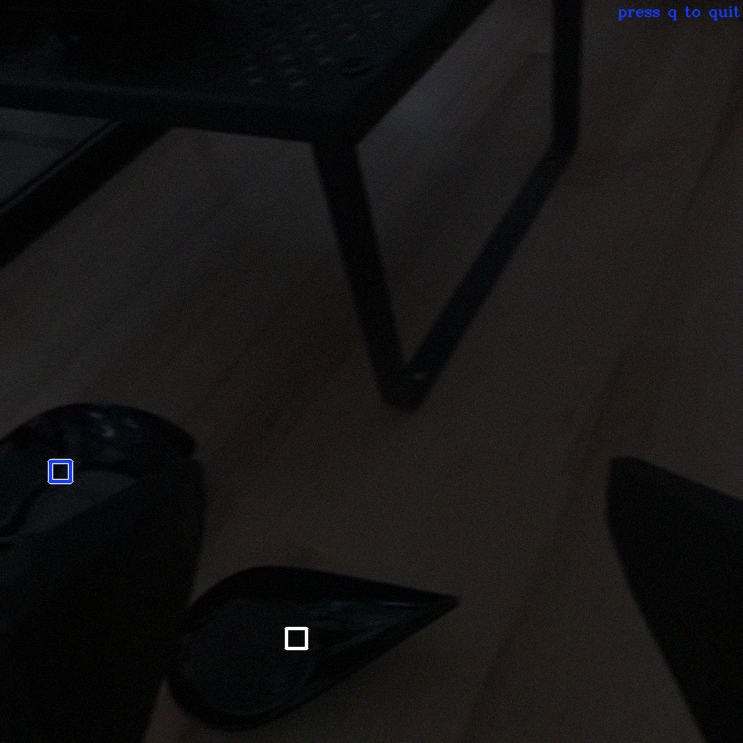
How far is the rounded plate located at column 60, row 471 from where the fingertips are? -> Around 8.3 inches.
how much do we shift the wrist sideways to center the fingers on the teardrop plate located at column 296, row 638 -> Left by 1.1 inches.
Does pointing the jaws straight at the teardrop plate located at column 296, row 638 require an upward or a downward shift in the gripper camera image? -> Down.
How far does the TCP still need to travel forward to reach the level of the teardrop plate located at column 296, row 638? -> Around 3.2 inches.
